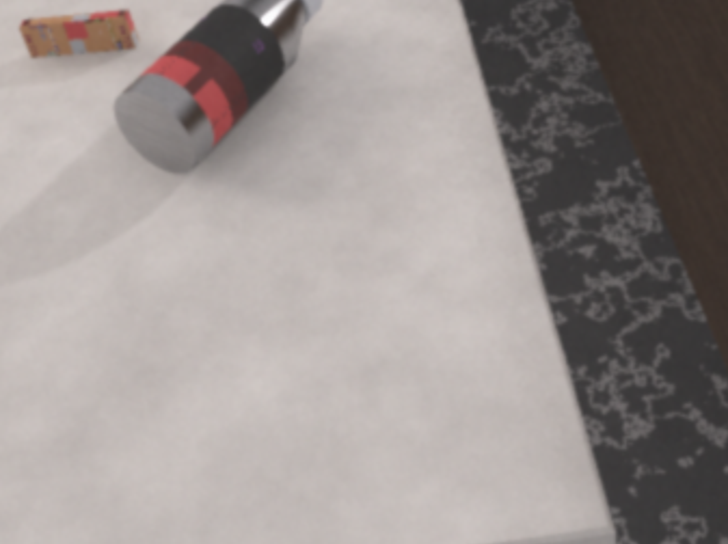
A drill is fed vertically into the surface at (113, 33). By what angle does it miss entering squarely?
90°

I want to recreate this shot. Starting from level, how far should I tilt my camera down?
46°

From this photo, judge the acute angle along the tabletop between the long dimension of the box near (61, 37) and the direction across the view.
4°

